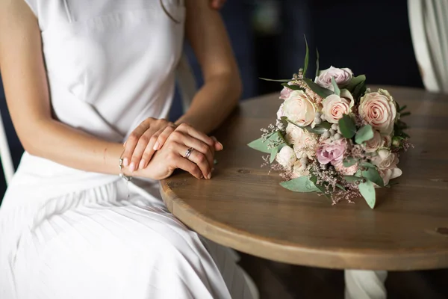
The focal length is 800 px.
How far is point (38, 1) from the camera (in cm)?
155.4
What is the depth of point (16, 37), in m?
1.54
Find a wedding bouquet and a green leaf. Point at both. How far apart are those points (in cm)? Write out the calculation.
Wedding bouquet: at (335, 136), depth ≈ 129.0 cm
Green leaf: at (306, 57), depth ≈ 134.4 cm
Offset in the image plane ≈ 14.1 cm
Depth offset = 134.4 − 129.0 = 5.4 cm
Total distance = √(offset in the image plane² + depth offset²) = √(14.1² + 5.4²) = 15.1 cm
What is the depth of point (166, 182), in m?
1.44
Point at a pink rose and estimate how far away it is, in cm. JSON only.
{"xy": [378, 111], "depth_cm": 129.7}
